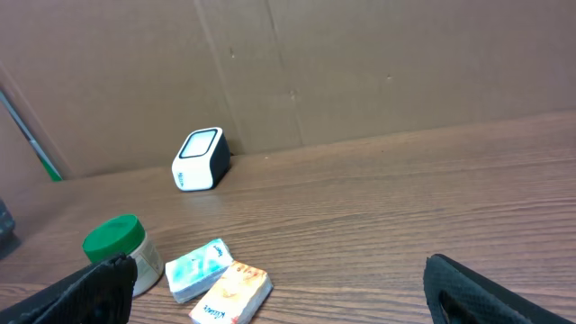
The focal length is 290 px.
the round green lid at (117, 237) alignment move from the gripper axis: left by 0.200 m; down by 0.153 m
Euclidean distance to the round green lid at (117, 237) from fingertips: 0.321 m
